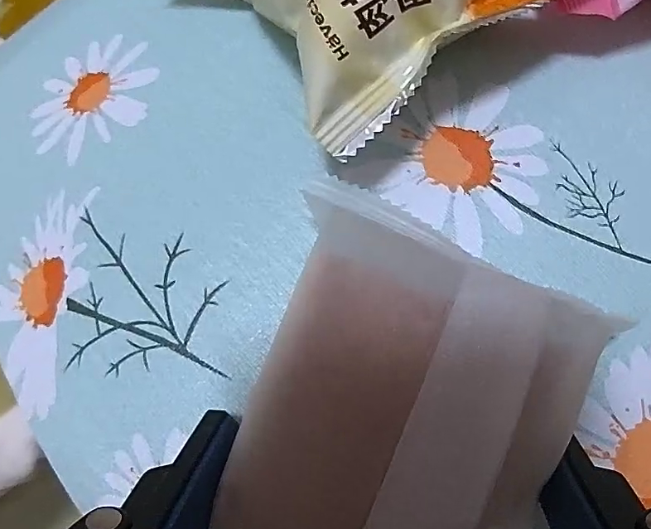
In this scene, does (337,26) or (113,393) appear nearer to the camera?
(337,26)

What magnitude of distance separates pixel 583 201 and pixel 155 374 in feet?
0.44

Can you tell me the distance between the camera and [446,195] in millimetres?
144

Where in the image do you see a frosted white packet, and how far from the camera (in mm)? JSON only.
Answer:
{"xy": [427, 446], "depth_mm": 93}

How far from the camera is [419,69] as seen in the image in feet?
0.40

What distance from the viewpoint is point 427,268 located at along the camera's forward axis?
10.6 cm

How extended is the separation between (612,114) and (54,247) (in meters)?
0.19

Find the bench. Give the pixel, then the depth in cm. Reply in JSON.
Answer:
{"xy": [237, 131], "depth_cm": 15.8}

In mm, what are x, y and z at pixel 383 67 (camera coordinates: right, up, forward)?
(13, 49, 120)

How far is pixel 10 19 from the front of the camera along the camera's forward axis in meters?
0.47

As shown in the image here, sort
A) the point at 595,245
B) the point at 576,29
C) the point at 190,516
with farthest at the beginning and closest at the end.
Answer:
1. the point at 576,29
2. the point at 595,245
3. the point at 190,516

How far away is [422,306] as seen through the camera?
103mm

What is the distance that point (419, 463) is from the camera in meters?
0.09

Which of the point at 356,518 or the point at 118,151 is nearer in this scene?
the point at 356,518

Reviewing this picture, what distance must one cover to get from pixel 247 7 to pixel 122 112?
6.1 centimetres

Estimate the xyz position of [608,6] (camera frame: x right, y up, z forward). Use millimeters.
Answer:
(90, 87, 134)

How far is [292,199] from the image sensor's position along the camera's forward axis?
5.84 inches

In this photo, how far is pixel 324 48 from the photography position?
0.380 feet

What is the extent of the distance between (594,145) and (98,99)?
175 mm
